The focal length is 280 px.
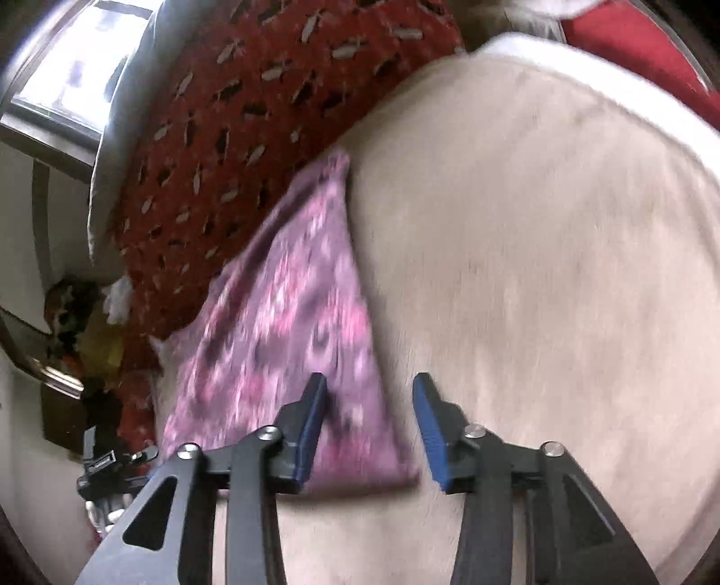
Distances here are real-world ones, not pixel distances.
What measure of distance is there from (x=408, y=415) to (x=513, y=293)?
0.067 metres

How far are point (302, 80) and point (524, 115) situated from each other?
0.294 m

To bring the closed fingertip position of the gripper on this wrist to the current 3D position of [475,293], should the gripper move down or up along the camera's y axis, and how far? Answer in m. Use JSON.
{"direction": "up", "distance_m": 0.042}

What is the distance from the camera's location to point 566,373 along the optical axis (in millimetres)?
72

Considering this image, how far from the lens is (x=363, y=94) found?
11.30 inches

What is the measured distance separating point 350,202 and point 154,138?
35.8 centimetres

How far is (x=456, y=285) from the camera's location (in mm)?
117

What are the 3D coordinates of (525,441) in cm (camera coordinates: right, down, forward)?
(5.5, 4.6, 7.4)

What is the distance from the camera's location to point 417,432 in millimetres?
106

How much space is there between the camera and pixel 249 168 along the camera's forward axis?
1.157ft

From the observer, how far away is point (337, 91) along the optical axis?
280 millimetres

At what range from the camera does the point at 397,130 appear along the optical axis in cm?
19.8

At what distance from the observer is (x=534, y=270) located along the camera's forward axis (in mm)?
91

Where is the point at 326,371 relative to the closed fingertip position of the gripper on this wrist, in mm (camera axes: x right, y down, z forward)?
(-20, -5, 2)

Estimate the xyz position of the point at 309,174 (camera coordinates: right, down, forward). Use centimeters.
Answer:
(-5.0, -12.0, 22.9)

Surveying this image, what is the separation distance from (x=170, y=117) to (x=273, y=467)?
448 mm

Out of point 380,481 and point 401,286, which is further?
point 401,286

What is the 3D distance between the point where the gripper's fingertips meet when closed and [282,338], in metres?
0.063

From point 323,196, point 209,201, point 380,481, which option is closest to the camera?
point 380,481

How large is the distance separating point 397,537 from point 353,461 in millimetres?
43

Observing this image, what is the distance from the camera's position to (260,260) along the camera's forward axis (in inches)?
8.75

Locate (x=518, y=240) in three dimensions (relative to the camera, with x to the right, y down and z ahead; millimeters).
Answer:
(63, -27, 99)

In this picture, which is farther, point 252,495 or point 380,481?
point 380,481

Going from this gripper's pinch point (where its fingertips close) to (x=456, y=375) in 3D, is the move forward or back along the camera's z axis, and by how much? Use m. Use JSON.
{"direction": "back", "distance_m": 0.026}

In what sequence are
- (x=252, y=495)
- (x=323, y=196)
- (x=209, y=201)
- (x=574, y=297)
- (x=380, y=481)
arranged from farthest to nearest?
(x=209, y=201) > (x=323, y=196) > (x=380, y=481) > (x=574, y=297) > (x=252, y=495)

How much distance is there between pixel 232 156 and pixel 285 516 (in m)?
0.430
